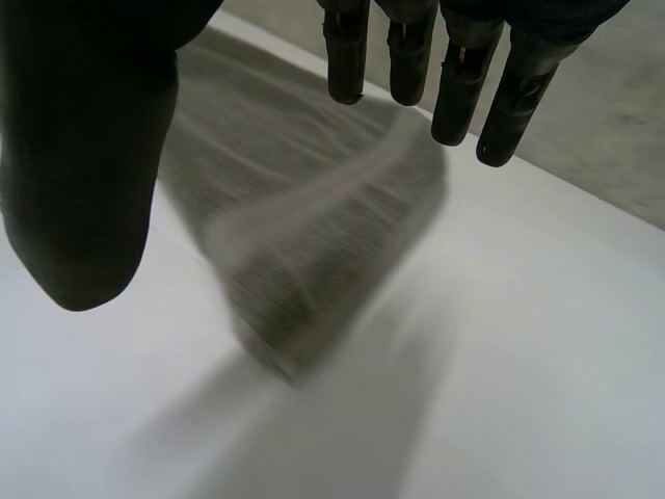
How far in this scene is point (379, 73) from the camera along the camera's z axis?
69.1cm

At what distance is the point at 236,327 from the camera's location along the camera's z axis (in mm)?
209

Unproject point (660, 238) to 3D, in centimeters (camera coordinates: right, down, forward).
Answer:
(43.7, -1.0, 53.4)

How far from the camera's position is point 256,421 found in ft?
0.56

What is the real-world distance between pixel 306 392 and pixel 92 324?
0.10 meters

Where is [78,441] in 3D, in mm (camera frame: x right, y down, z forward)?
(-91, 71, 147)

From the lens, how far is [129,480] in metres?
0.14

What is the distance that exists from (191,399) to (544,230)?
0.39 meters

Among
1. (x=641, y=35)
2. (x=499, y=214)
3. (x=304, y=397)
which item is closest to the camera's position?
(x=304, y=397)

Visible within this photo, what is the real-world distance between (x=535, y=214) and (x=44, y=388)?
466mm

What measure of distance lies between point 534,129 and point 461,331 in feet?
1.55

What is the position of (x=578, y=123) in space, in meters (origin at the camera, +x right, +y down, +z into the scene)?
(0.354, -0.174, 0.576)

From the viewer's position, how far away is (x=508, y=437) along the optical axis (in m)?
0.21

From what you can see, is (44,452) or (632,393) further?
(632,393)

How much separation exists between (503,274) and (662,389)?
12.5 centimetres

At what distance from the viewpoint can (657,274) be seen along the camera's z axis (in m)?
0.43

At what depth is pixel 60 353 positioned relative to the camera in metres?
0.17

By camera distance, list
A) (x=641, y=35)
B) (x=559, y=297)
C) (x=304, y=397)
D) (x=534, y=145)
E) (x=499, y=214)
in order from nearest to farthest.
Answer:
(x=304, y=397)
(x=559, y=297)
(x=499, y=214)
(x=641, y=35)
(x=534, y=145)

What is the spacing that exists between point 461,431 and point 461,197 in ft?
0.94

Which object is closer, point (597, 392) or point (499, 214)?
point (597, 392)

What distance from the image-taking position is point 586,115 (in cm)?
56.8

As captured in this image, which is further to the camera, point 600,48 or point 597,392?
point 600,48

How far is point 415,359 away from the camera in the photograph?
0.23 m
